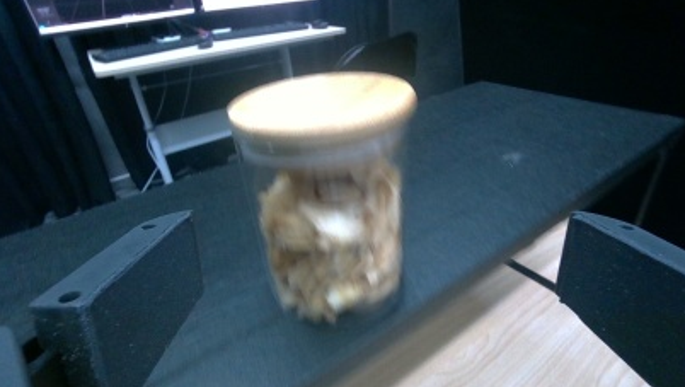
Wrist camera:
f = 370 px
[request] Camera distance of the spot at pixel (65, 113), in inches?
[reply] Depth: 71.8 inches.
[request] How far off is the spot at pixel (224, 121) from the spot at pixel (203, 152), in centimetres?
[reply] It comes to 31.7 centimetres.
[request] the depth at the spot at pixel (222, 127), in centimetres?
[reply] Depth: 189.5 centimetres.
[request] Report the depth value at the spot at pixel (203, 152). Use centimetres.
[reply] 213.3 centimetres from the camera.
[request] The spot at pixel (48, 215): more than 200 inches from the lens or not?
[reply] No
